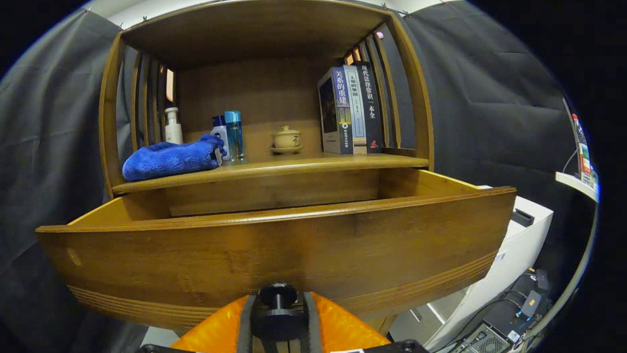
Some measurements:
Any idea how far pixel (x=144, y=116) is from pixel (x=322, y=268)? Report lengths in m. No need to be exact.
0.52 meters.
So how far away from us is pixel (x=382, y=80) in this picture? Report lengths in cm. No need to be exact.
47 centimeters.
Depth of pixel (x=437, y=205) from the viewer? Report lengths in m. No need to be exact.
0.17 meters.
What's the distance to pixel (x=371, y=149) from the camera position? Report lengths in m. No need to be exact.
0.52 meters.
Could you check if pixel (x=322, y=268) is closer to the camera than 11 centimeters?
Nope.
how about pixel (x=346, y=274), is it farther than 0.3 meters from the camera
Nope.
